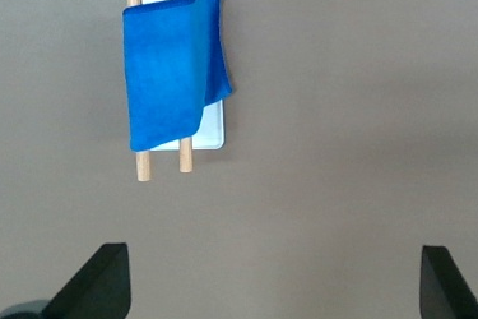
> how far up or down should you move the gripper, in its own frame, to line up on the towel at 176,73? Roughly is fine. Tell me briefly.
Target offset 46 mm up.
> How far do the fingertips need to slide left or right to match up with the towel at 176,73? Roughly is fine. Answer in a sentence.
It comes to 128 mm left.
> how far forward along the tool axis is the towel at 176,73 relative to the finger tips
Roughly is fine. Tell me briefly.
Something like 366 mm.
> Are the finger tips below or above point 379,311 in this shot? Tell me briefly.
In the shot, the finger tips are above point 379,311.
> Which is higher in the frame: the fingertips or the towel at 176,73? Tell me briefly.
In the frame, the towel at 176,73 appears higher than the fingertips.
